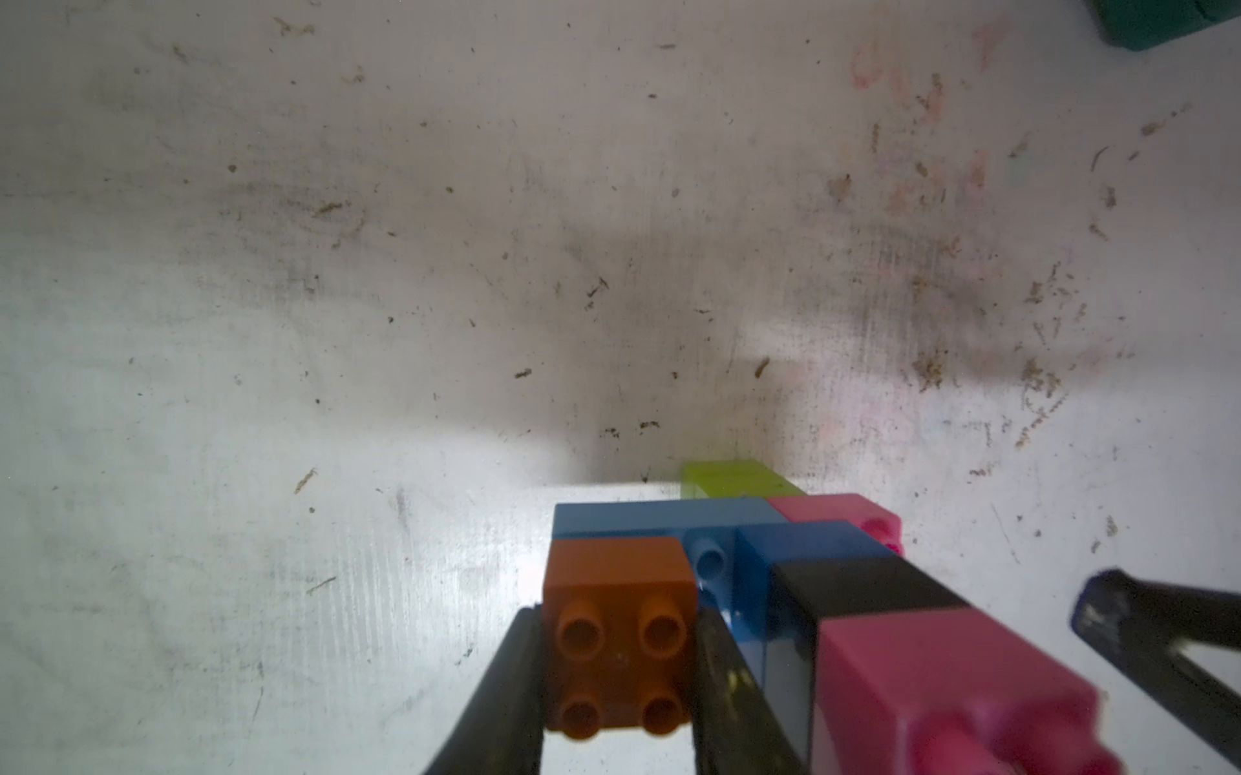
The orange brick has a width of 3 cm.
The orange brick is at a depth of 9 cm.
